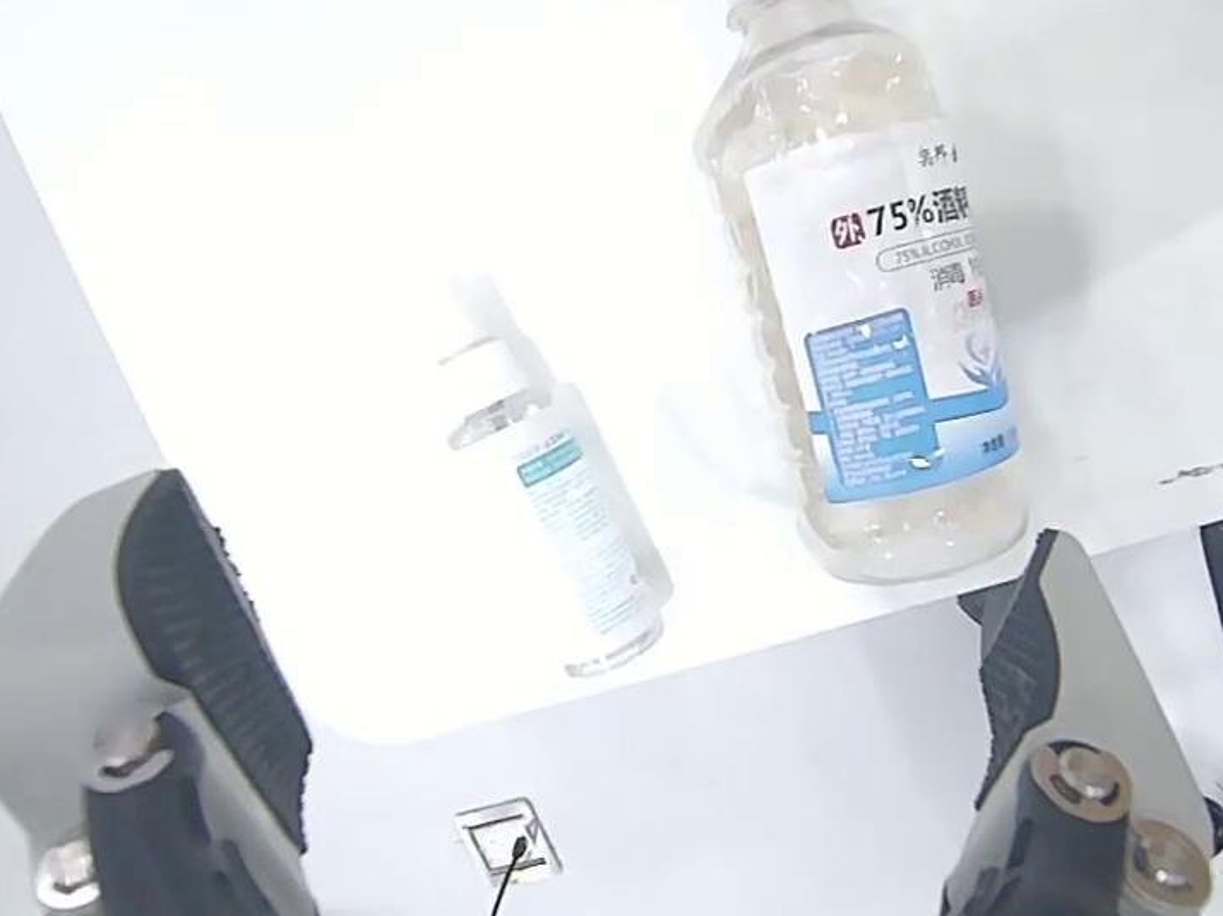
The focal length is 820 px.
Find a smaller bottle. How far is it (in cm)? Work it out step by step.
Location: (559, 531)
Endpoints: (459, 337), (623, 663)
Size in pixels = sqrt((623 - 459)^2 + (663 - 337)^2) = 365 px
Real size: about 12.0 cm
Distance = focal length * real size / size in pixels = 820 * 12.0 / 365 = 27.0 cm
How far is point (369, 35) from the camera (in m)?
0.269
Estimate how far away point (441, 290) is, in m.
0.288
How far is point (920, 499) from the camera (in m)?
0.213
